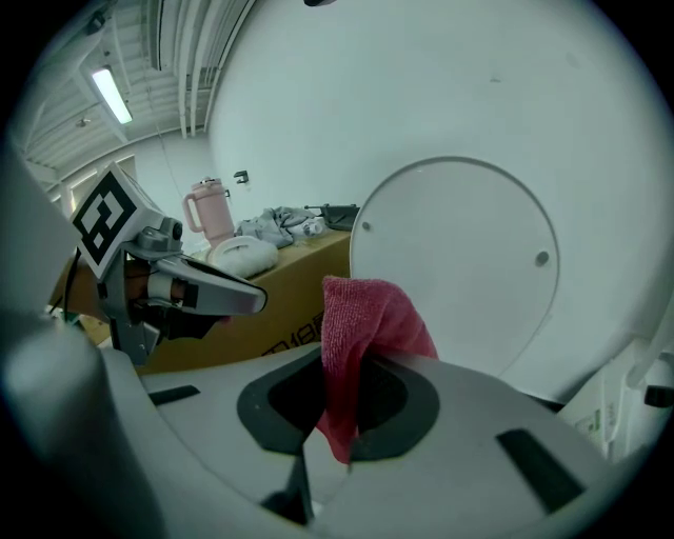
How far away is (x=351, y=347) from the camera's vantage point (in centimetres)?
8.0

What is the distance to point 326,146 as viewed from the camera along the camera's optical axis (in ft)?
1.84

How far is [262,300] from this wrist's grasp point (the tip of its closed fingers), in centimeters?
8.3

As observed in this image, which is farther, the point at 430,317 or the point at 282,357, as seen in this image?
the point at 430,317

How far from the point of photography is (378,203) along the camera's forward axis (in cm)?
26.2

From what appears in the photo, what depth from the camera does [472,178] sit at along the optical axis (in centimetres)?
15.2

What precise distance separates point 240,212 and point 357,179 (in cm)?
188.1

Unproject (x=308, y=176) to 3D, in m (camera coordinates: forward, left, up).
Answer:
(0.707, 0.160, 0.428)

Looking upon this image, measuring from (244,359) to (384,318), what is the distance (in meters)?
0.40

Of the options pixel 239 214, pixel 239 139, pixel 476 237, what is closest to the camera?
pixel 476 237

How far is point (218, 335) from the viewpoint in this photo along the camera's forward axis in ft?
0.88

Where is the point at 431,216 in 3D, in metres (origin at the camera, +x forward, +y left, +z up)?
(0.209, -0.131, 0.070)

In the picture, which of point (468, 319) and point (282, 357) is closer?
point (282, 357)

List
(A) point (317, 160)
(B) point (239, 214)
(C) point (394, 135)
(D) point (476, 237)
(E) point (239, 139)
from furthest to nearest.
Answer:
(B) point (239, 214)
(E) point (239, 139)
(A) point (317, 160)
(C) point (394, 135)
(D) point (476, 237)

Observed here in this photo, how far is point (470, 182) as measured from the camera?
15.6 centimetres

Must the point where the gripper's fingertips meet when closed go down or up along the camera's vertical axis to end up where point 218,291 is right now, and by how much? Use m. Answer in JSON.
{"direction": "up", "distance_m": 0.031}

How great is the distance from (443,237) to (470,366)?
25.9cm

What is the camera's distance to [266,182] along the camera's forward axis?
1.02m

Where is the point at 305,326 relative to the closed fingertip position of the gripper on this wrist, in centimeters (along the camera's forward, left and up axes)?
(33.8, 9.6, -13.1)

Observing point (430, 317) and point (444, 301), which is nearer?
point (444, 301)

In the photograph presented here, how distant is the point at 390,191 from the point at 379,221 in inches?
2.20

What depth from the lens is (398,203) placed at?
237mm

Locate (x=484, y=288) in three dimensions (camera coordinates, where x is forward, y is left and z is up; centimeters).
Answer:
(18.2, -20.8, -3.6)

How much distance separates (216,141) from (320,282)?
122.13 inches

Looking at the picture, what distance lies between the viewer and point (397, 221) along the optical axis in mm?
250

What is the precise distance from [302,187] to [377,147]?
1.503 ft

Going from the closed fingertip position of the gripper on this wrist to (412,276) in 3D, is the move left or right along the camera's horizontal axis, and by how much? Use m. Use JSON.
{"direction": "right", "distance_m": 0.132}
